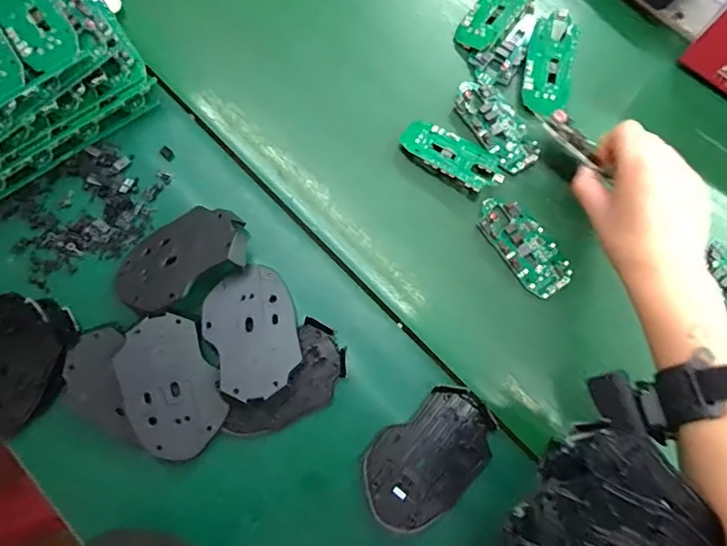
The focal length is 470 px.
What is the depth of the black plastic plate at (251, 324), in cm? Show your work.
Edge pixels: (251, 263), (251, 400)
Physical span ≈ 11.0 cm
Span in the image = 400 − 263 = 137 px
Distance from the camera = focal length × physical span ÷ span in the image = 470 × 11.0 ÷ 137 = 37.7 cm
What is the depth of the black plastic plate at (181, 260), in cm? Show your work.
Edge pixels: (117, 296), (244, 222)
Physical span ≈ 12.5 cm
Span in the image = √((244 − 117)² + (296 − 222)²) = 147 px
Distance from the camera = focal length × physical span ÷ span in the image = 470 × 12.5 ÷ 147 = 40.0 cm
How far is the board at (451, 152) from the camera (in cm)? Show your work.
Edge pixels: (405, 129), (501, 183)
Physical span ≈ 10.0 cm
Span in the image = √((501 − 405)² + (183 − 129)²) = 110 px
Distance from the camera = focal length × physical span ÷ span in the image = 470 × 10.0 ÷ 110 = 42.7 cm
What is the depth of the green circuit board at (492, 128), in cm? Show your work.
Edge pixels: (461, 83), (531, 166)
Physical span ≈ 10.1 cm
Span in the image = √((531 − 461)² + (166 − 83)²) = 109 px
Distance from the camera = focal length × physical span ÷ span in the image = 470 × 10.1 ÷ 109 = 43.6 cm
